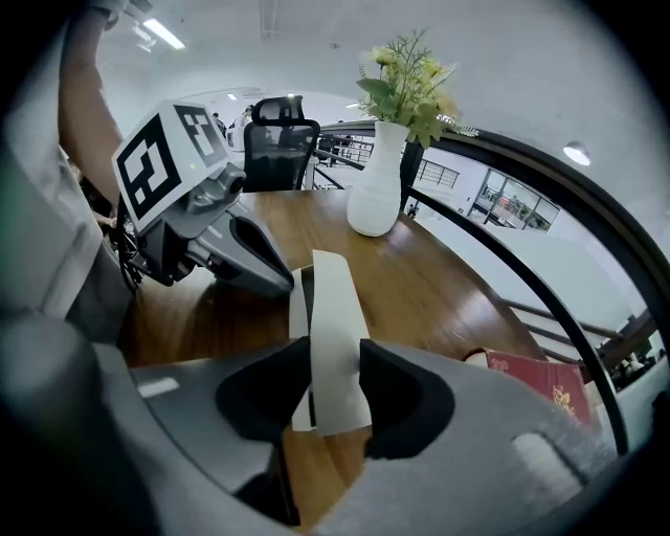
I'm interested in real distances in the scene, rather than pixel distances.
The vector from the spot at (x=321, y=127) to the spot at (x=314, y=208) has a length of 1282 mm.
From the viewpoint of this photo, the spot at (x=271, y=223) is 307 mm away.
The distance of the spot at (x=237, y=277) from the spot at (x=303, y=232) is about 184 mm.
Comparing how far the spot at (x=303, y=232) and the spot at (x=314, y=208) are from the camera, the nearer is the spot at (x=303, y=232).
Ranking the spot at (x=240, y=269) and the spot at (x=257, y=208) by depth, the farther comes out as the spot at (x=257, y=208).
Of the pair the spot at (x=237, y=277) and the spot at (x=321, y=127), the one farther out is the spot at (x=321, y=127).
